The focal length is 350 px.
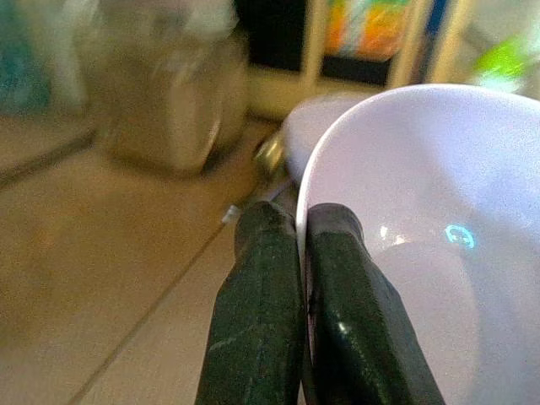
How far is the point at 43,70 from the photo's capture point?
1.317 ft

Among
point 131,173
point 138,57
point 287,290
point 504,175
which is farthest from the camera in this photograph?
point 131,173

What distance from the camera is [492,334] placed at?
0.13 meters

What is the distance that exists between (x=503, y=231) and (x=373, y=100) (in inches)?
3.27

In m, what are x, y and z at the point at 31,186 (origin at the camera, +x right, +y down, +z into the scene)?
(-0.199, -0.013, 0.281)

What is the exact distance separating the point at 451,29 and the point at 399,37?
4.2cm

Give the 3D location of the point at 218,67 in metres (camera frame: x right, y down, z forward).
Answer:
(-0.041, -0.105, 0.266)

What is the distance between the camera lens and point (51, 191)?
0.28 meters

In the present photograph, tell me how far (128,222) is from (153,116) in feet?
0.28

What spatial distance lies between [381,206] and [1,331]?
20.2 centimetres

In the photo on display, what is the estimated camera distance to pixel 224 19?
0.25m

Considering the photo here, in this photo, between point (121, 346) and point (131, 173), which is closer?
point (121, 346)

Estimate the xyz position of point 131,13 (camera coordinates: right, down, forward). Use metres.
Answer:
(-0.095, -0.129, 0.230)

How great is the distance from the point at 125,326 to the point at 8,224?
0.440 ft

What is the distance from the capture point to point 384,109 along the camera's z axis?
0.392 ft

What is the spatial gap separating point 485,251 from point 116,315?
7.41 inches

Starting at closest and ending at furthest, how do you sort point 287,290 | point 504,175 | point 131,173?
point 287,290
point 504,175
point 131,173

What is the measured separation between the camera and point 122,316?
188 mm

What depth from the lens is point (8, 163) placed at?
12.14 inches

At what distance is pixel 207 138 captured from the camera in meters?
0.29

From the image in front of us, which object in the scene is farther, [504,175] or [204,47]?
[204,47]

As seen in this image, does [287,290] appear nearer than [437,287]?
Yes

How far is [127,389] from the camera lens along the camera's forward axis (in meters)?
0.16
